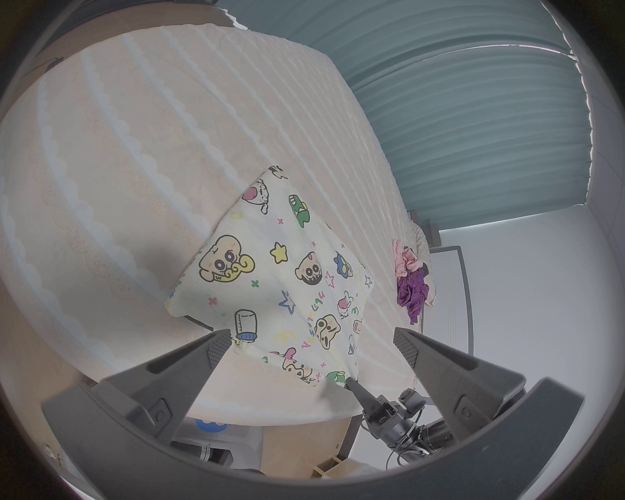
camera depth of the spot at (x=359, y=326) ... 29.8 cm
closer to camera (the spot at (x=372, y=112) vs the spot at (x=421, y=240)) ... The spot at (x=372, y=112)
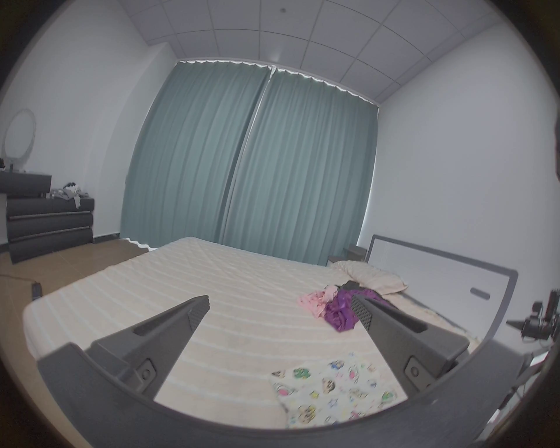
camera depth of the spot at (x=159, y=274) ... 61.3 cm
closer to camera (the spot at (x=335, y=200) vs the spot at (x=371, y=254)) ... The spot at (x=371, y=254)
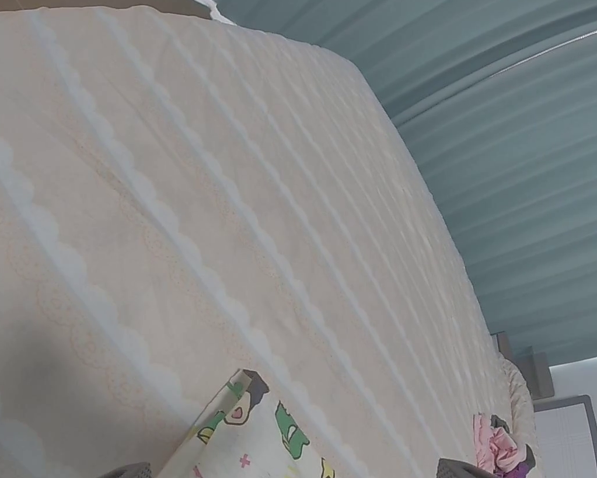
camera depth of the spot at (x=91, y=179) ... 17.7 cm
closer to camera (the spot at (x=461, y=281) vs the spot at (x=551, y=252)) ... The spot at (x=461, y=281)
